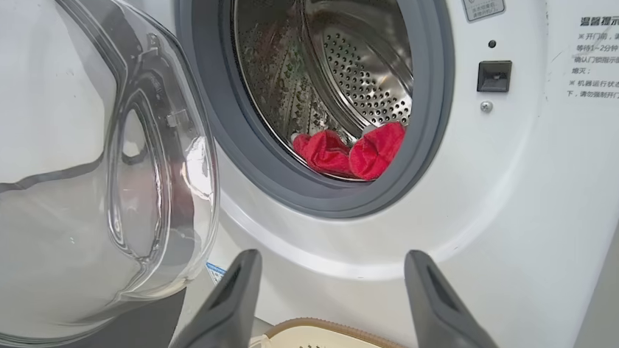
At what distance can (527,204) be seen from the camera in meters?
0.277

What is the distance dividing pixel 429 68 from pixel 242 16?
30.7cm

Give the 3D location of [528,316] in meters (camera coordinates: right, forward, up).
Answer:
(0.207, 0.320, -0.135)

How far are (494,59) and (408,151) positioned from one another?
0.107 meters

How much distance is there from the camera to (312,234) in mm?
489

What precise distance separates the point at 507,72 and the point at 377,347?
1.213ft

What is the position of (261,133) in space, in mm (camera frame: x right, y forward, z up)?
(-70, 539, 58)

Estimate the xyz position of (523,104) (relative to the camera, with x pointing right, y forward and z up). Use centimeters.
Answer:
(15.7, 26.2, 5.1)

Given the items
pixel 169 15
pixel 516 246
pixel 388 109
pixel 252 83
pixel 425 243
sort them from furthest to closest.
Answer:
pixel 388 109 → pixel 252 83 → pixel 169 15 → pixel 425 243 → pixel 516 246

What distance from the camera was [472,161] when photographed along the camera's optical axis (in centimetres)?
30.8

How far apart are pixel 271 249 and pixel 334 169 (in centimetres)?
15.1

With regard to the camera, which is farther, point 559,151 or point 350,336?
point 350,336

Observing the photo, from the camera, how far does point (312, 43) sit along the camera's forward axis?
2.264 feet

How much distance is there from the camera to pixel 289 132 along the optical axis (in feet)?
1.936

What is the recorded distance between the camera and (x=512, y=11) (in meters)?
0.245

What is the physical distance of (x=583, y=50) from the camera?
0.216 metres

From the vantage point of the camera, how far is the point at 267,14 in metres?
0.604

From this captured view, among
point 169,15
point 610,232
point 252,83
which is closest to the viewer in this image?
point 610,232

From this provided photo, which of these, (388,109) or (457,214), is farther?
(388,109)

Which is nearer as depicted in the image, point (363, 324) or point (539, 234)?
point (539, 234)

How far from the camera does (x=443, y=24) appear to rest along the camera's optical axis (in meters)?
0.276

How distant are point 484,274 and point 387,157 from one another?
0.173m
